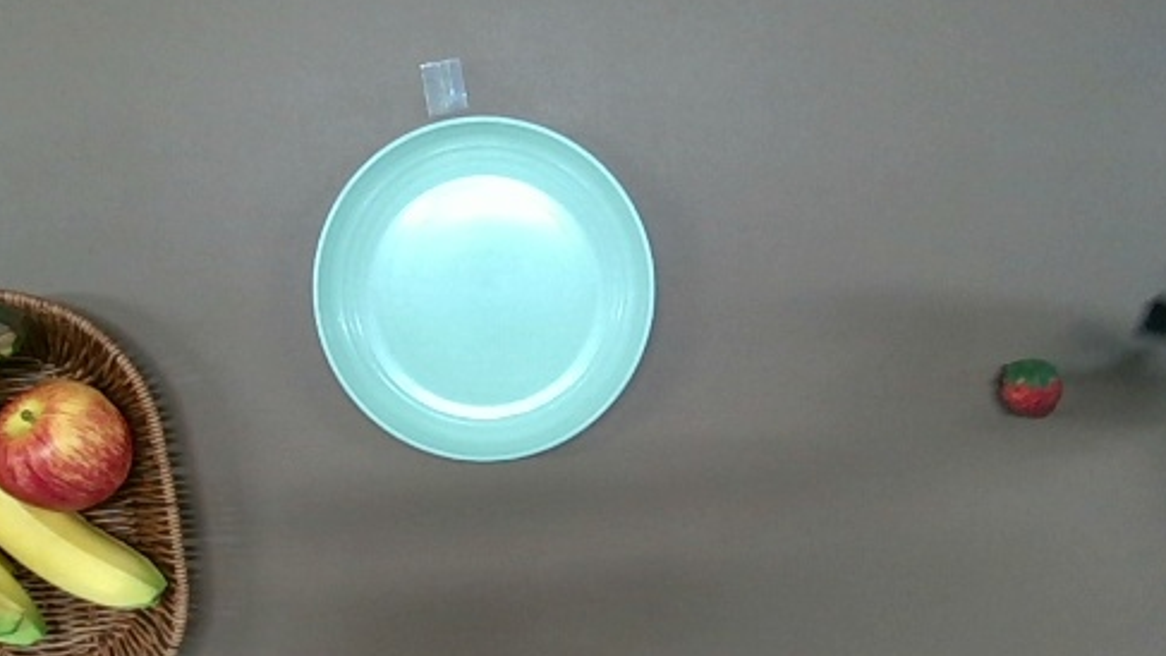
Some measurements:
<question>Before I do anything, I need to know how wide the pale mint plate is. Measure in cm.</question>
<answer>Just about 19.6 centimetres.</answer>
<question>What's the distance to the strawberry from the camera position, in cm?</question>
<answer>54.4 centimetres from the camera.</answer>
